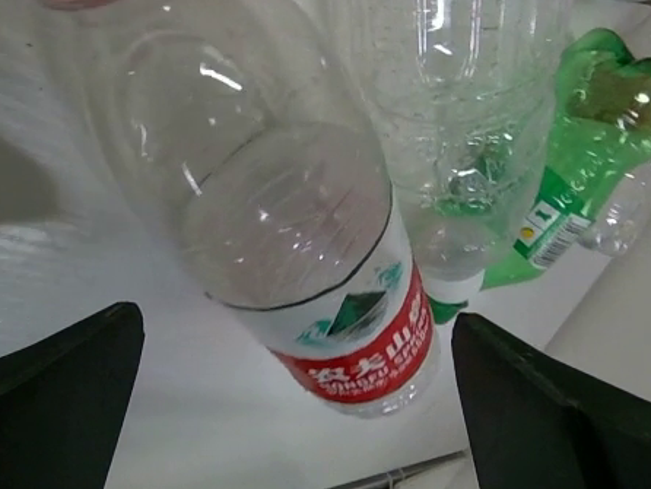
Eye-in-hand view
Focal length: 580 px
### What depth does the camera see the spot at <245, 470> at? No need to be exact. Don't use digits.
thirty-one centimetres

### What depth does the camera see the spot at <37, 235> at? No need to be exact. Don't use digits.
fifteen centimetres

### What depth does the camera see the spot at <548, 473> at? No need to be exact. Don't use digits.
nine centimetres

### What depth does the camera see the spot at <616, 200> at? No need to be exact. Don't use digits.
thirty-two centimetres

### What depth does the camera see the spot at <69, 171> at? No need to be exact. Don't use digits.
fifteen centimetres

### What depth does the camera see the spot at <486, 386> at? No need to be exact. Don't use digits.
twelve centimetres

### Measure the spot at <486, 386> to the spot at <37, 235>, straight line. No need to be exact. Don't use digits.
twelve centimetres

